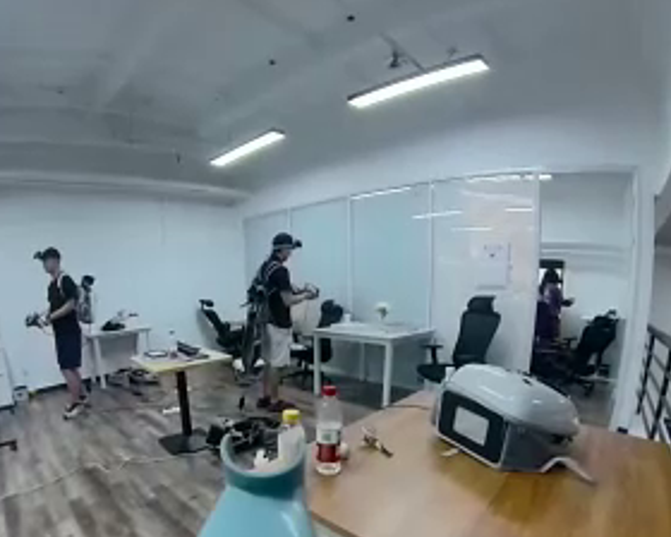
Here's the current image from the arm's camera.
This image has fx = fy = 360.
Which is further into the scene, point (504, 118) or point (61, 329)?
Point (504, 118) is the more distant one.

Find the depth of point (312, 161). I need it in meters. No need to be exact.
It's 5.5 m away.

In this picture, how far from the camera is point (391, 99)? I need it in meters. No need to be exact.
The depth is 4.6 m.

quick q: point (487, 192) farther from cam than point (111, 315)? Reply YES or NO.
NO

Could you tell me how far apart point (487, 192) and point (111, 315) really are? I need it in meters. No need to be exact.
Around 5.1 m, point to point.

